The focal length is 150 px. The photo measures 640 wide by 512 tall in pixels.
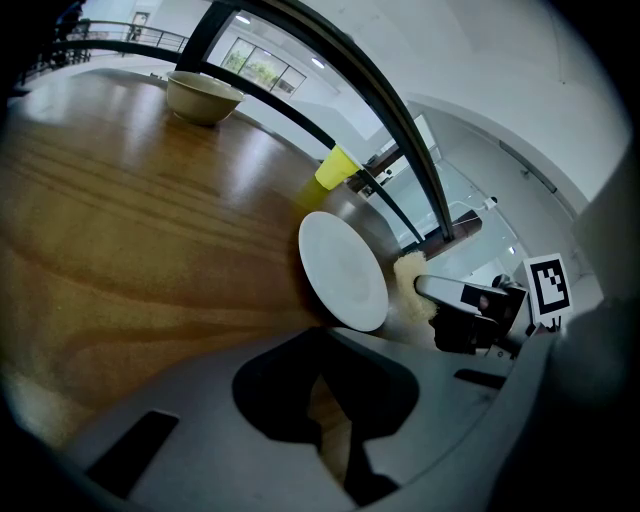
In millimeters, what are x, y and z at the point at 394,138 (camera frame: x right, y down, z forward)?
(256, -402, 412)

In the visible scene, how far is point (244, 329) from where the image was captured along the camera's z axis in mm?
79

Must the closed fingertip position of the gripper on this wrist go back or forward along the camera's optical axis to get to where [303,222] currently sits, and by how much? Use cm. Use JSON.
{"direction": "forward", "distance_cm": 4.1}

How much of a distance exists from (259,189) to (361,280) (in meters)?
0.166

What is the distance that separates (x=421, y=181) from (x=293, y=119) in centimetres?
57.9

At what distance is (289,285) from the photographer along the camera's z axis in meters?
0.119

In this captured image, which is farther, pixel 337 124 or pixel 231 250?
pixel 337 124

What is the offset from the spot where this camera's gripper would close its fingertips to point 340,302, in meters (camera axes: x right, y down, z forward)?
(0.013, -0.007, 0.035)

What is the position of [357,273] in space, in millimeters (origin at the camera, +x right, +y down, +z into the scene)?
(50, 24, 196)

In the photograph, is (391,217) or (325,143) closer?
(325,143)

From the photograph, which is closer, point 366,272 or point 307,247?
point 307,247

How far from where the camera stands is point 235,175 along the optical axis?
13.5 centimetres

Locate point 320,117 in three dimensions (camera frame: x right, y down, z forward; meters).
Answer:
(0.010, -1.596, 1.390)

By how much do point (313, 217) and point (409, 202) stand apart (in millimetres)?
4131

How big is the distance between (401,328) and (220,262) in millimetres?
270

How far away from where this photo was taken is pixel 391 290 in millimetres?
264

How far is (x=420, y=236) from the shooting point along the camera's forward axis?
95.9 centimetres

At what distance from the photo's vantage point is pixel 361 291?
0.601 ft

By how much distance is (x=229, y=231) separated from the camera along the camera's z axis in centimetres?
10.4

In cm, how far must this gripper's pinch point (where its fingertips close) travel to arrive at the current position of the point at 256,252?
8.0

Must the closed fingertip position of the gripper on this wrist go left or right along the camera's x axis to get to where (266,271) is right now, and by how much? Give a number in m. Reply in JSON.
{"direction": "left", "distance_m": 0.048}

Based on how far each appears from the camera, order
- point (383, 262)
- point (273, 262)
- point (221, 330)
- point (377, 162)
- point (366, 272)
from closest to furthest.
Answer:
point (221, 330)
point (273, 262)
point (366, 272)
point (383, 262)
point (377, 162)

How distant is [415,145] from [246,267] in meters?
0.623

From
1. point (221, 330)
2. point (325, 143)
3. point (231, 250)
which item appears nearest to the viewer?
point (221, 330)

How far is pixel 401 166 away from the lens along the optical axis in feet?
11.161

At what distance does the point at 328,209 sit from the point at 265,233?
0.143 metres

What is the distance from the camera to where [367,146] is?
185.6 centimetres
